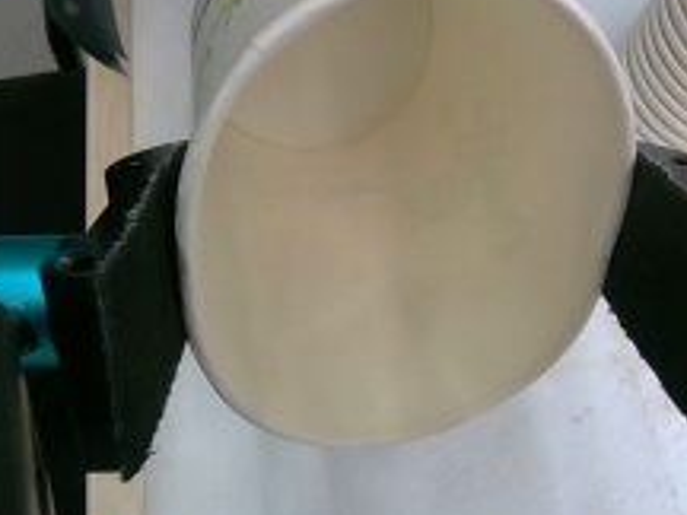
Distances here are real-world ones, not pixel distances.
the spot at column 485, row 116 / the spot at column 599, row 230 distance:
32 mm.
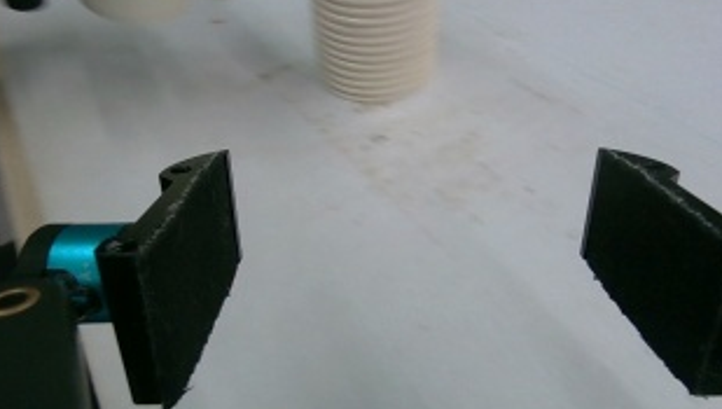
the spot at column 625, row 59 / the spot at column 321, row 127 distance:
196 mm.
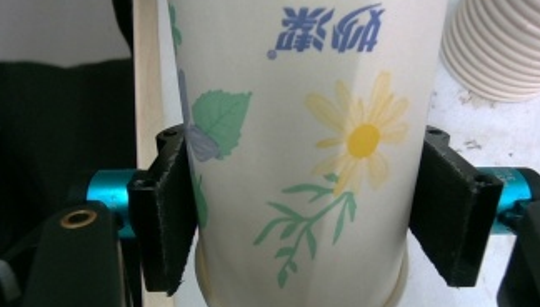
the spot at column 534, row 224 / the spot at column 314, row 102 distance:
48 mm.
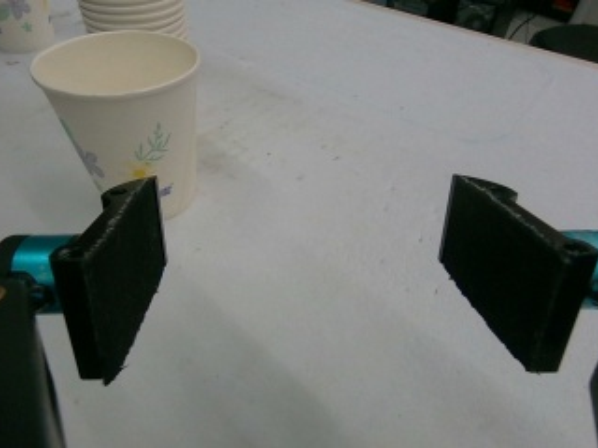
the spot at column 232, row 195 / the spot at column 382, row 112 distance:
143 mm.
